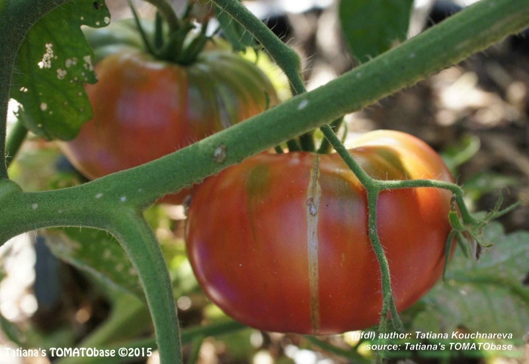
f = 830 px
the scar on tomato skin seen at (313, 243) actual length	61 millimetres
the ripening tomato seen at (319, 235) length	93 millimetres
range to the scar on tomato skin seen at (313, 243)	285 millimetres
